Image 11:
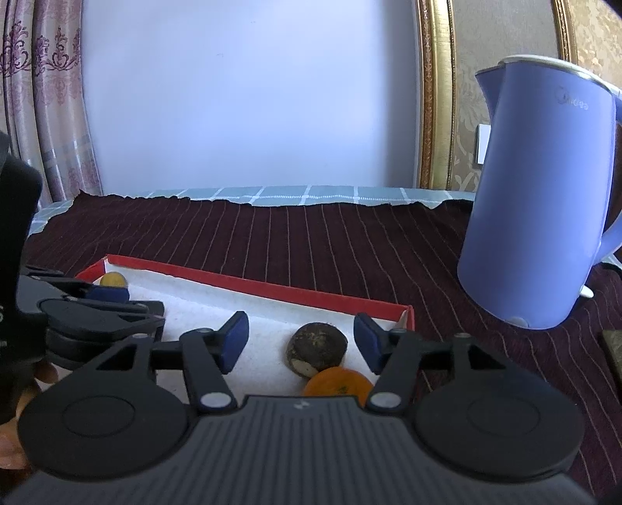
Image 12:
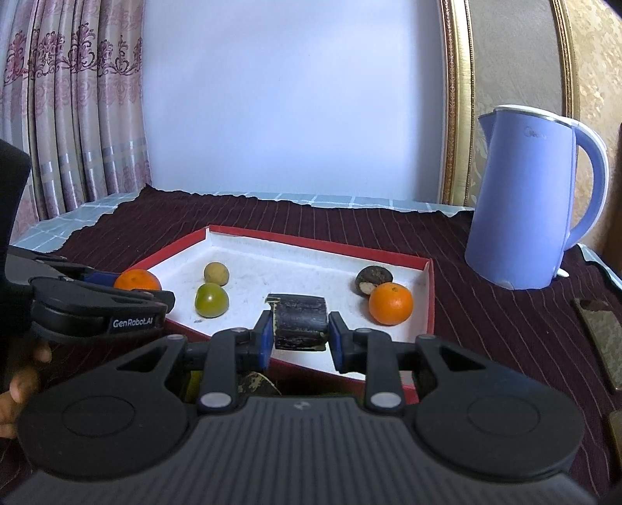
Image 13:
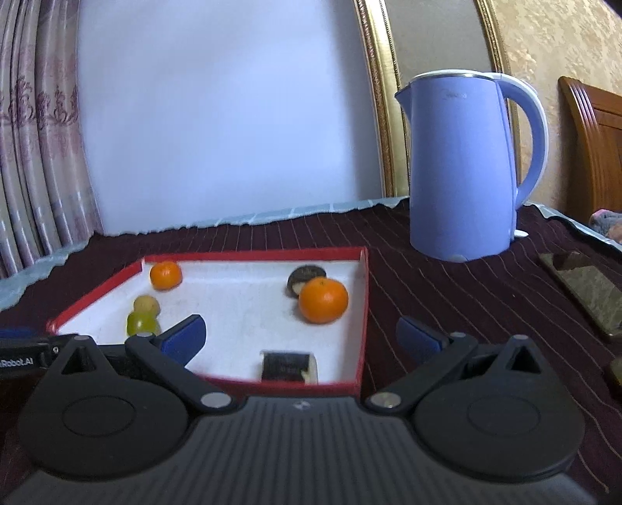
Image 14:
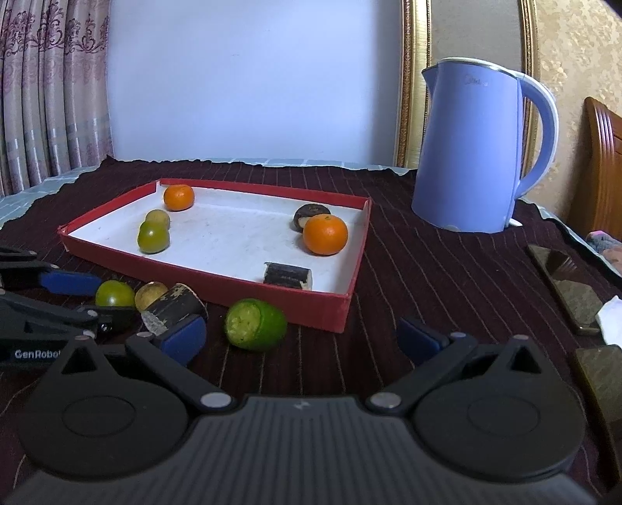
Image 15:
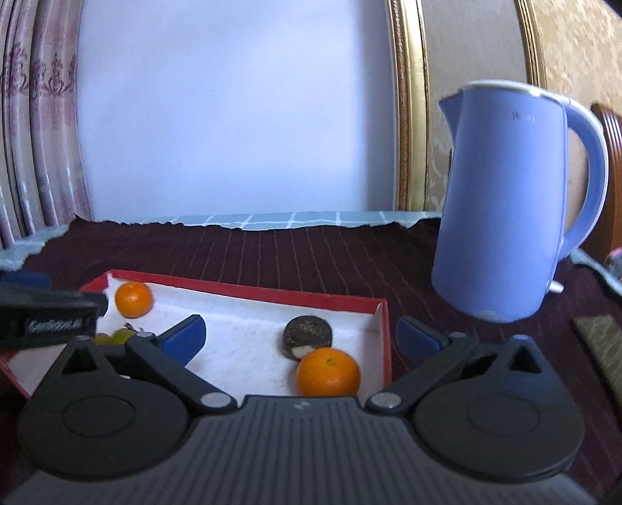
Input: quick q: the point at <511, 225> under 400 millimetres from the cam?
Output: Yes.
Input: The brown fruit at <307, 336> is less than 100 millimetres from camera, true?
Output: No.
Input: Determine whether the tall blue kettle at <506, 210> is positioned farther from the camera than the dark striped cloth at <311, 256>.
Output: No.
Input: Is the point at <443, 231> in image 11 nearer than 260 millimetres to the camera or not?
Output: No.
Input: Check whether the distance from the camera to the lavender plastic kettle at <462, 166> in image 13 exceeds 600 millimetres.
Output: No.
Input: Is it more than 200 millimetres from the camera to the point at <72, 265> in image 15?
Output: Yes.
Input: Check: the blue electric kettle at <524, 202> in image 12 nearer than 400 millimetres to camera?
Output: Yes.
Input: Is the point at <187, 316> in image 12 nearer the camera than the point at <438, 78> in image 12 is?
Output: Yes.
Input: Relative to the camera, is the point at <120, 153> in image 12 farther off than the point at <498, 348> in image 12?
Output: Yes.
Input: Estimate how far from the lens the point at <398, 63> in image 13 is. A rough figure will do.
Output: Around 609 millimetres.
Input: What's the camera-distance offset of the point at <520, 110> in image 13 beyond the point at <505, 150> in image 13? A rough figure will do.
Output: Around 293 millimetres.
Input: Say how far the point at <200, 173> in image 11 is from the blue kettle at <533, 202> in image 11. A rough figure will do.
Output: Around 877 millimetres.
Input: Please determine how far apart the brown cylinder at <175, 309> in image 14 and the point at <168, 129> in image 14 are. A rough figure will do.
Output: Around 1054 millimetres.
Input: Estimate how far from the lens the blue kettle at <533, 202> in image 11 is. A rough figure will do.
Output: Around 171 millimetres.
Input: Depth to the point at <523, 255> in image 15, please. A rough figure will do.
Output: Around 213 millimetres.
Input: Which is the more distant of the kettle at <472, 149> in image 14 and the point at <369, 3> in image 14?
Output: The point at <369, 3> in image 14.
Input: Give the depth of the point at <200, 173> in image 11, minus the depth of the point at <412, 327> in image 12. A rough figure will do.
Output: 610 millimetres.
